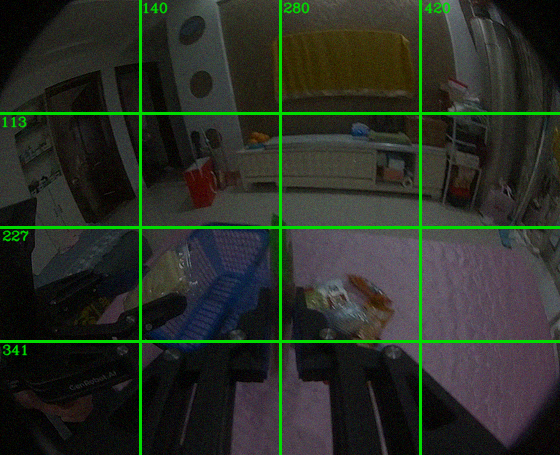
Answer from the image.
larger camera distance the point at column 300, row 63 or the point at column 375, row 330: the point at column 300, row 63
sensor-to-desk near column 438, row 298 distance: 0.3 meters
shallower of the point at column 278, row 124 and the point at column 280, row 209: the point at column 280, row 209
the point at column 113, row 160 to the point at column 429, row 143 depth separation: 0.9 meters
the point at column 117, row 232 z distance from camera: 0.8 meters
